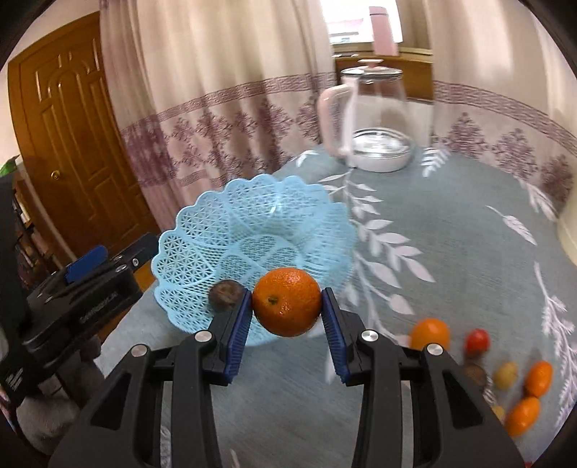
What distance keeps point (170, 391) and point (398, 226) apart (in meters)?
0.326

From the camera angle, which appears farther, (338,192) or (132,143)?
(132,143)

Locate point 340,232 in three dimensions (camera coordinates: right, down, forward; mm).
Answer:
(55, -5, 222)

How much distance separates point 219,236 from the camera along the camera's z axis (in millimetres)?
282

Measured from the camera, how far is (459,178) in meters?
0.310

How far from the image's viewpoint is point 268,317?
0.351 feet

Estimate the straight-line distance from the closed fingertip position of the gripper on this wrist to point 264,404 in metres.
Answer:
0.106

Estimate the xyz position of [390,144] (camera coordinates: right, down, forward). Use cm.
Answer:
(20.3, -18.3, 37.5)

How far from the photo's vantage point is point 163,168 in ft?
3.979

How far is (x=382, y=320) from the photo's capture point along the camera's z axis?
186 millimetres

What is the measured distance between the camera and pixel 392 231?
10.24 inches

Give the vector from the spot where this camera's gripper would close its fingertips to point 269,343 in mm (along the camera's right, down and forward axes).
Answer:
(-16, 63, 61)

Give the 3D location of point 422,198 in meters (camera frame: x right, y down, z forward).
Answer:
(0.211, -0.061, 0.294)

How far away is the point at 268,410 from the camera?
0.142 meters

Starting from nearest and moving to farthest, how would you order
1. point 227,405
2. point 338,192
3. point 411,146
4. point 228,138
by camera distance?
1. point 227,405
2. point 338,192
3. point 411,146
4. point 228,138

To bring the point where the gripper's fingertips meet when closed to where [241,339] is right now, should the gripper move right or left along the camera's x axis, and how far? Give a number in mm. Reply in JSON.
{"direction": "left", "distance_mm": 20}

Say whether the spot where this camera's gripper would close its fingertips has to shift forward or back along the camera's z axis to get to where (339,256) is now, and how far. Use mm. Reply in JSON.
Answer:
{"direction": "forward", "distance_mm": 81}

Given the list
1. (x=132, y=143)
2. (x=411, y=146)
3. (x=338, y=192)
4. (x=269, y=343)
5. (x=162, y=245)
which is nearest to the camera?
(x=269, y=343)

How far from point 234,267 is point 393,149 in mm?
346

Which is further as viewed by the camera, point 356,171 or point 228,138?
point 228,138

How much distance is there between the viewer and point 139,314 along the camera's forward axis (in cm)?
22.8

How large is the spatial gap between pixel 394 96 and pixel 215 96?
59.3cm

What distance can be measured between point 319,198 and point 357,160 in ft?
0.598

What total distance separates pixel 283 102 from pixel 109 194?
4.822ft

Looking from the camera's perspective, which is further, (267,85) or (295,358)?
(267,85)

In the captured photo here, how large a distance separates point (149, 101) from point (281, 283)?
143.4cm

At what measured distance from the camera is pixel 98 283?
0.270ft
